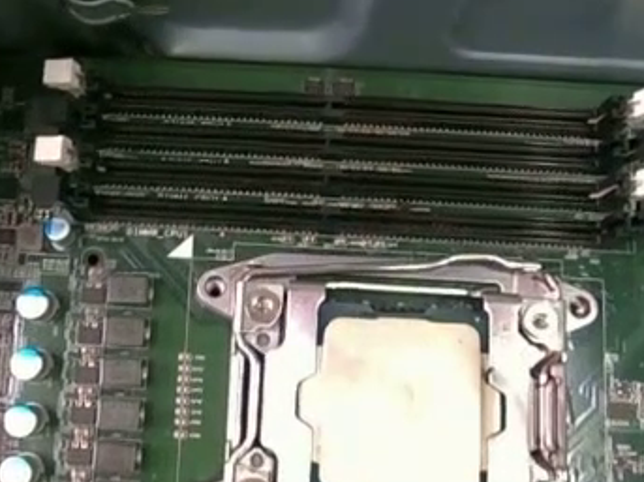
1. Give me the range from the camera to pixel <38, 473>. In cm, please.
17.2 centimeters
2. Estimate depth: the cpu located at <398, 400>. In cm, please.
18.1 centimeters
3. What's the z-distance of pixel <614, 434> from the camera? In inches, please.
7.6 inches
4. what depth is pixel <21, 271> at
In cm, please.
18.5 centimeters
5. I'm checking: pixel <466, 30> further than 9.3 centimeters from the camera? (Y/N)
Y
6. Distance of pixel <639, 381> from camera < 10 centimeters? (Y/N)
N
